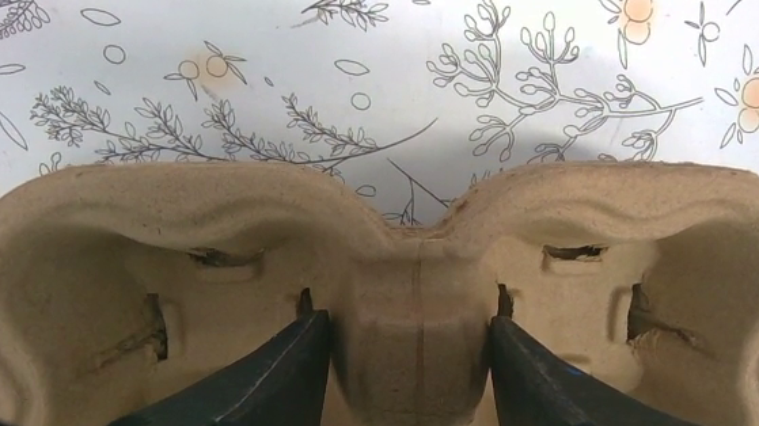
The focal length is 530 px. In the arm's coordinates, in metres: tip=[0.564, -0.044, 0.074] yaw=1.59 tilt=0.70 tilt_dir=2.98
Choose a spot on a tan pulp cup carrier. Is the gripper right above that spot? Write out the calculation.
Tan pulp cup carrier: pixel (675, 278)
Going straight down, the gripper lands at: (408, 327)
Offset right in the image: about 0.084 m
Offset up in the image: about 0.009 m
Image right, in the arm's axes = (cos(yaw), sin(yaw)) = (cos(1.59), sin(1.59)) = (-0.019, 1.000)
Image up, in the arm's axes = (-sin(yaw), cos(yaw)) = (-1.000, -0.019)
Move = offset right * image right + offset up * image up = 0.084 * (-0.019, 1.000) + 0.009 * (-1.000, -0.019) = (-0.011, 0.084) m
Target = tip + move = (0.564, -0.044) + (-0.011, 0.084) = (0.553, 0.040) m
Length of the move = sqrt((-0.011)^2 + 0.084^2) = 0.085 m
Lined up (within 0.02 m)? 0.085 >= 0.02, so no
